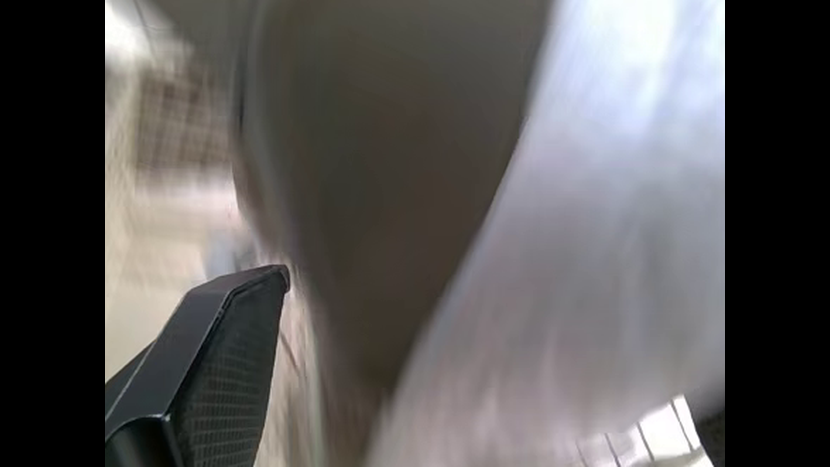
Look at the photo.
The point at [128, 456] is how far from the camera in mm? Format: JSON {"result_mm": 59}
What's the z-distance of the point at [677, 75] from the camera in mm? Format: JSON {"result_mm": 66}
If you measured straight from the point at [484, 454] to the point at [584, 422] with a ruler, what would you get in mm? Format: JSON {"result_mm": 17}
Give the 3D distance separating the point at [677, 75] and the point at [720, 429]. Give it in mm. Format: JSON {"result_mm": 52}
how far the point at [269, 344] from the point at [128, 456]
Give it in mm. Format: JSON {"result_mm": 36}
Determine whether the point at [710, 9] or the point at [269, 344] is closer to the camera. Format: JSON {"result": "point at [710, 9]"}
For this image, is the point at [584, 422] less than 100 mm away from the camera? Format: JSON {"result": true}
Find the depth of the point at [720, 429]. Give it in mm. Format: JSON {"result_mm": 79}
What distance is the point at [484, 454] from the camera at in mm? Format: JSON {"result_mm": 77}
